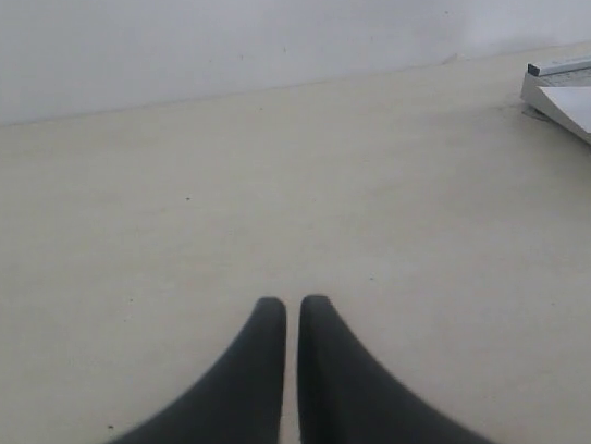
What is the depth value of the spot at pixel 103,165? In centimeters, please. 54.9
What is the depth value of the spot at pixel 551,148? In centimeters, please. 51.7
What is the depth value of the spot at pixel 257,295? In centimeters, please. 38.0
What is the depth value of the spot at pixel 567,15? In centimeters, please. 72.6
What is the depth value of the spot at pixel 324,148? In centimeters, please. 54.8
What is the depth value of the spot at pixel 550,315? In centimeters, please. 34.8
